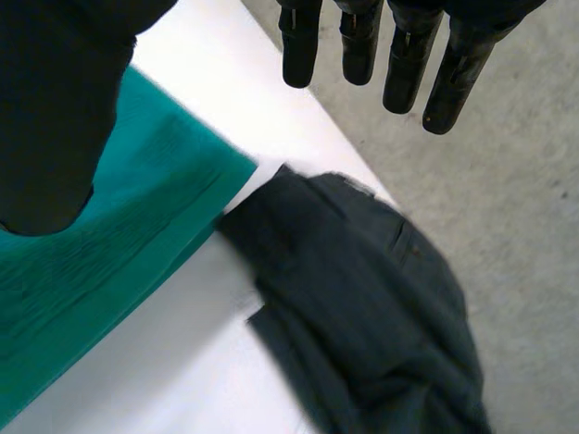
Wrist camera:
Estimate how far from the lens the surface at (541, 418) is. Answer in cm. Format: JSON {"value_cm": 67.5}
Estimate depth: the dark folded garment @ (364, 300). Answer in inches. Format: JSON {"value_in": 9.4}
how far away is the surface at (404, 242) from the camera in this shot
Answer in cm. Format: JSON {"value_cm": 31.6}
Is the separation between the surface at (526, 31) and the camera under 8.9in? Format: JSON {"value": false}
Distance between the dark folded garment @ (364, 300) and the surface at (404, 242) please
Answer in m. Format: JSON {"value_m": 0.097}
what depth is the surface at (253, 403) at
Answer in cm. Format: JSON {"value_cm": 21.8}
